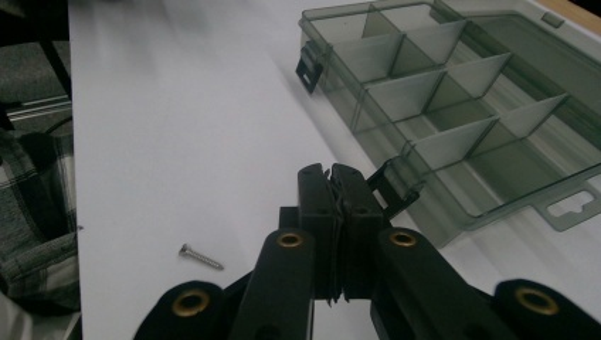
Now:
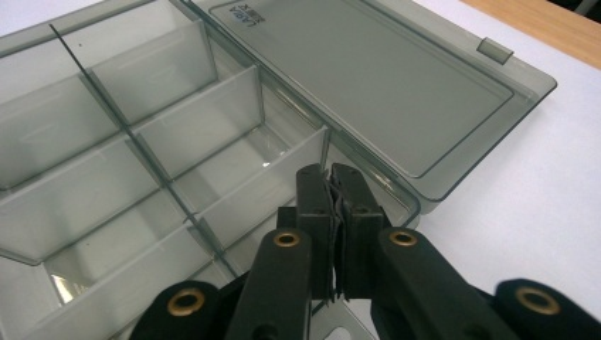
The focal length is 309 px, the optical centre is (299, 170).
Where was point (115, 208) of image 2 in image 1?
[397, 116]
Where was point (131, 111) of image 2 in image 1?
[399, 66]
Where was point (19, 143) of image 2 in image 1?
[351, 64]
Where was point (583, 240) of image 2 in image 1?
out of view
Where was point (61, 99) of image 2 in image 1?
[384, 45]
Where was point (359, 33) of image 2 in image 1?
[546, 59]
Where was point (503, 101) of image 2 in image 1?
out of view
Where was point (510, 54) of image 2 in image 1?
out of view
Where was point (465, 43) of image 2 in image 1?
out of view
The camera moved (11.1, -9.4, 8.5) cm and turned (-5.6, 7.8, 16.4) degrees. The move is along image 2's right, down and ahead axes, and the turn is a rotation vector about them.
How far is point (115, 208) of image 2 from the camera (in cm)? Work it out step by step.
Match in image 1: (397, 116)
Lens distortion: small
Without the rotation = (397, 116) rotated by (5.6, -7.8, -16.4) degrees = (332, 67)
Disparity in x = 332 - 115 = 217 px
Pixels from centre = 332 - 299 = 33 px
Depth = (focal length * move right - pixels from centre * move ahead) / disparity = (309 * 11.1 - 33 * 8.5) / 217 = (3429.9 - 280.5) / 217 = 3149.4 / 217 = 14.5 cm
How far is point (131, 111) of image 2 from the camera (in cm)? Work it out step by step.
Match in image 1: (399, 66)
Lens distortion: small
Without the rotation = (399, 66) rotated by (5.6, -7.8, -16.4) degrees = (320, 16)
Disparity in x = 320 - 131 = 189 px
Pixels from centre = 320 - 299 = 21 px
Depth = (focal length * move right - pixels from centre * move ahead) / disparity = (309 * 11.1 - 21 * 8.5) / 189 = (3429.9 - 178.5) / 189 = 3251.4 / 189 = 17.2 cm
